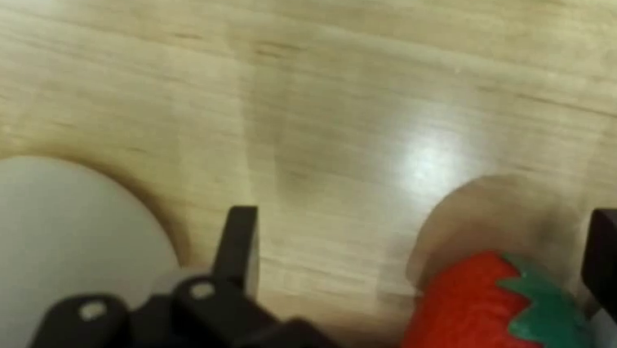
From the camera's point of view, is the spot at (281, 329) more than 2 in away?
yes
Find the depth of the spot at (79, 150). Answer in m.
0.196 m
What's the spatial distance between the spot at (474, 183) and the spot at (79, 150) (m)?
0.125 m
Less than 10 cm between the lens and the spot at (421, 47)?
no
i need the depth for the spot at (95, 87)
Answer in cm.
18.2 cm
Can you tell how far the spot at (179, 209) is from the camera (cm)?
19.9 cm
